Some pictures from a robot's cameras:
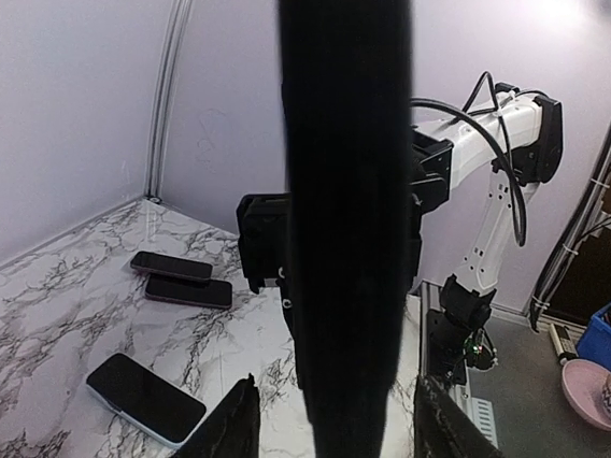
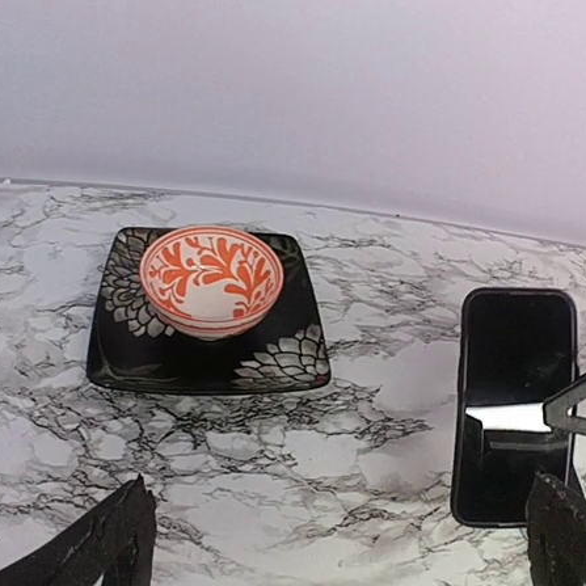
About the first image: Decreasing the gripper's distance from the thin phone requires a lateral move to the left.
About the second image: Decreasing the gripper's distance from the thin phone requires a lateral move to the right.
